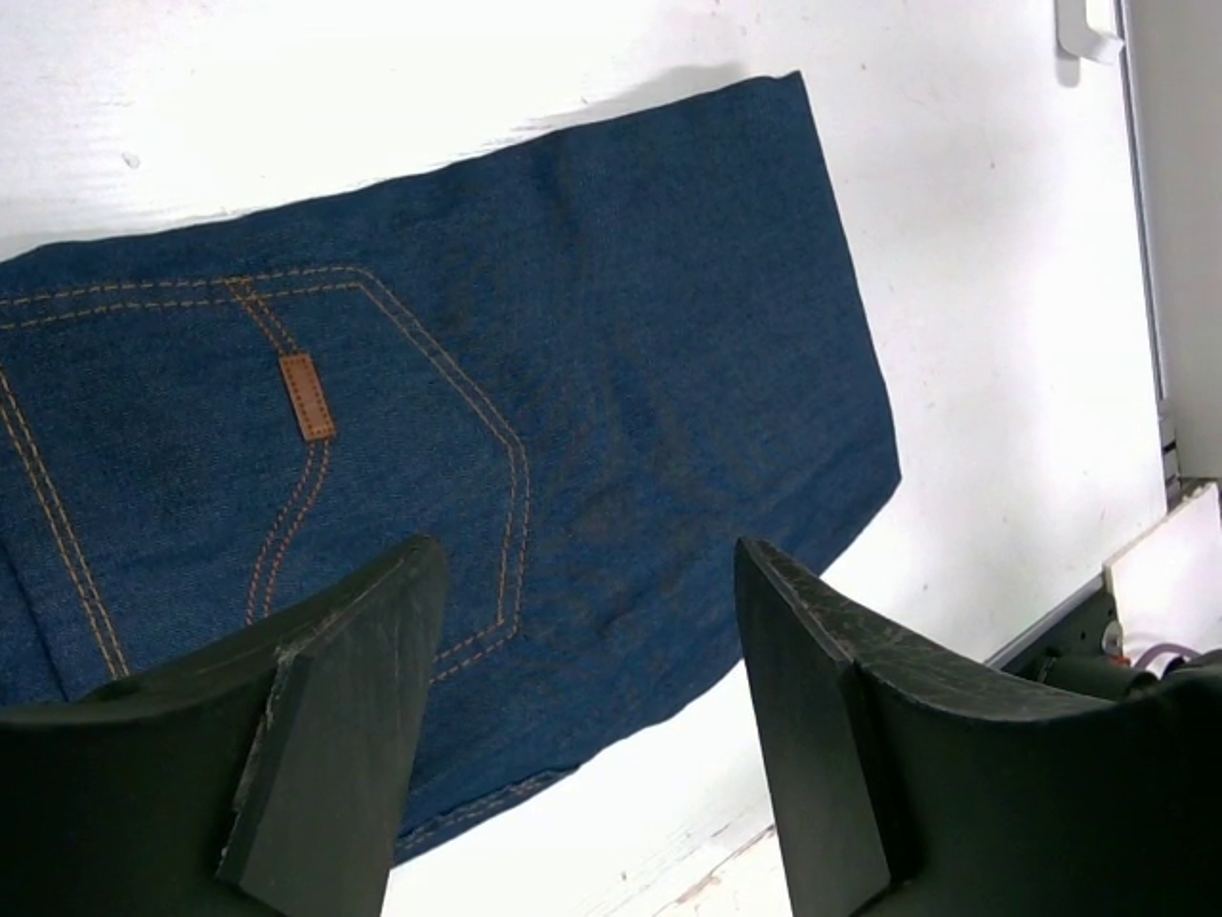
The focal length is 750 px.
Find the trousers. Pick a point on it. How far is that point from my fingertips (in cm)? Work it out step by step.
Where the fingertips would meet: at (587, 550), depth ≈ 14.9 cm
Trousers: at (571, 327), depth ≈ 29.0 cm
Forward = object depth - fingertip depth = 29.0 - 14.9 = 14.1 cm
Right of the fingertips ≈ -1.1 cm
Down from the fingertips ≈ -7.1 cm
Distance = √(forward² + right² + down²) = √(14.1² + (-1.1)² + (-7.1)²) = 15.8 cm
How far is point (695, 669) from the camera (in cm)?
31.0
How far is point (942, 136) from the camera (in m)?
0.441
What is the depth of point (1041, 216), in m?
0.501
